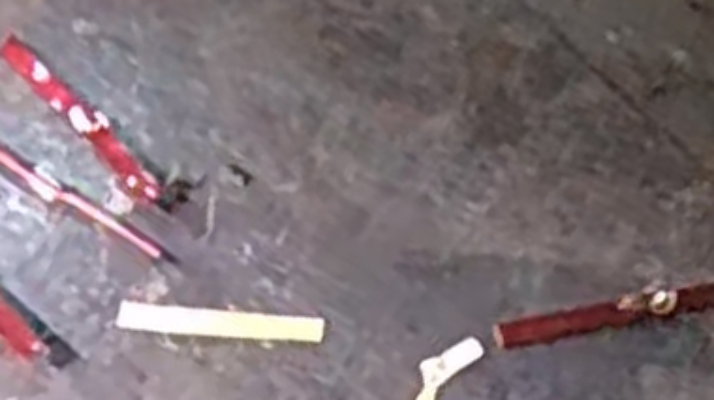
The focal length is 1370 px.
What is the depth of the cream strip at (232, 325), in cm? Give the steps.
Endpoints: (116, 315), (324, 334)
Physical span ≈ 10.4 cm
Apparent span = √((324 - 116)² + (334 - 315)²) = 209 px
Distance = focal length × physical span / apparent span = 1370 × 10.4 / 209 = 68.2 cm
